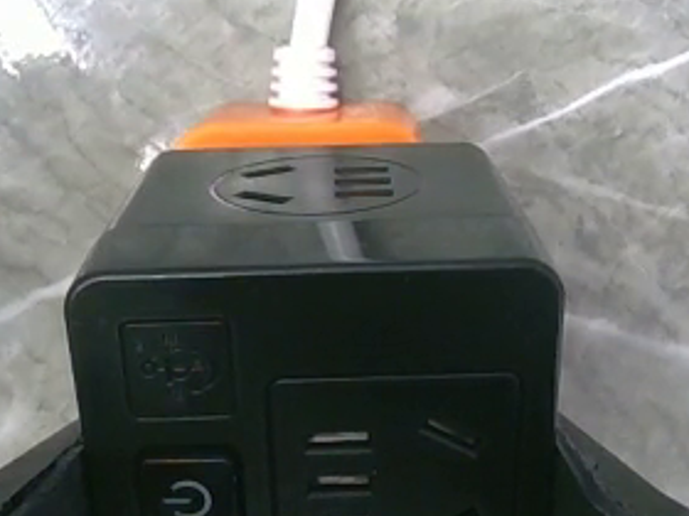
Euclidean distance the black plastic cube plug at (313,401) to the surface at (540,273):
3.1 centimeters.
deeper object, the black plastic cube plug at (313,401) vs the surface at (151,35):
The surface at (151,35).
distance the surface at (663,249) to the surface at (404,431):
11.2 centimeters.
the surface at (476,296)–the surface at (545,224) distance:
10.0 centimeters.
